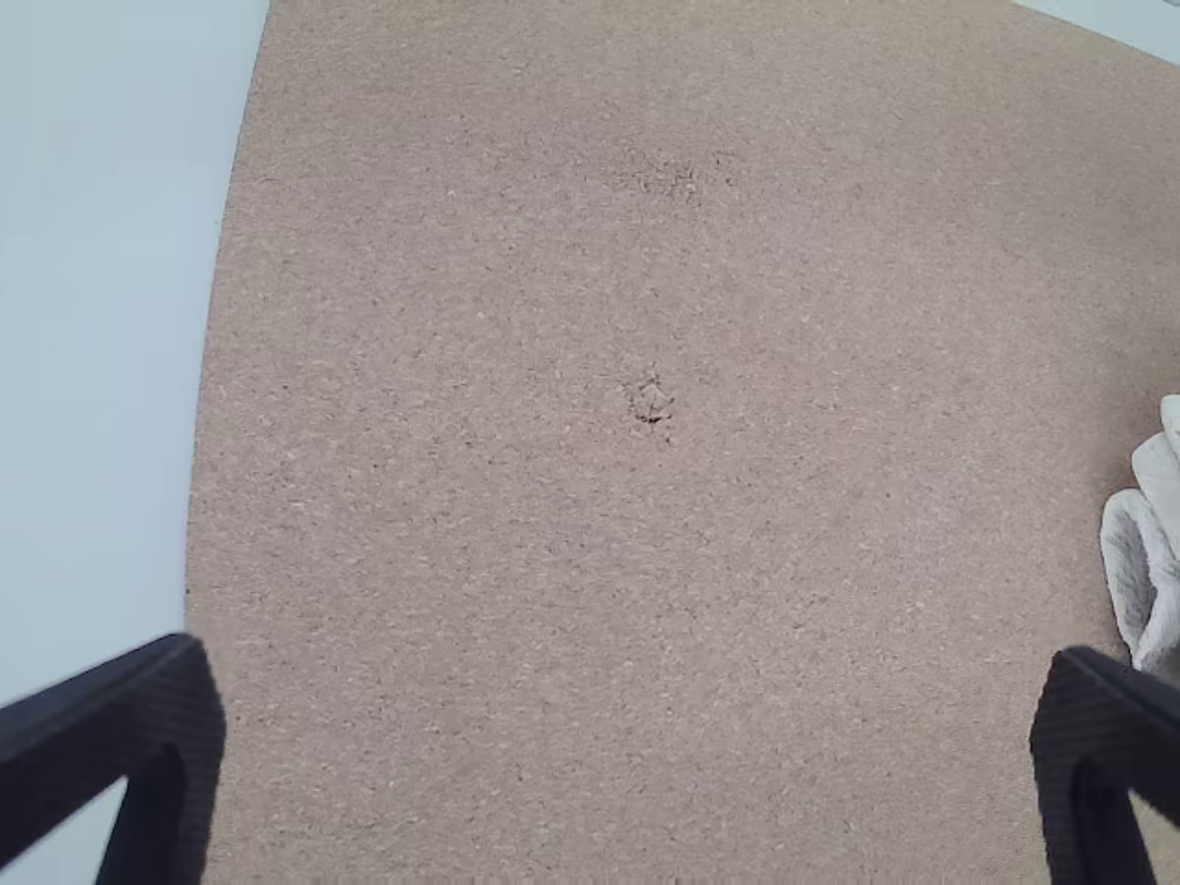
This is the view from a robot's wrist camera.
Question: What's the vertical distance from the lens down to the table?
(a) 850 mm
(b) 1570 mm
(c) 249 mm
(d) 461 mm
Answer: c

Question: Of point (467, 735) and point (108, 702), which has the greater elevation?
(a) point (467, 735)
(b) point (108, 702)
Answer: b

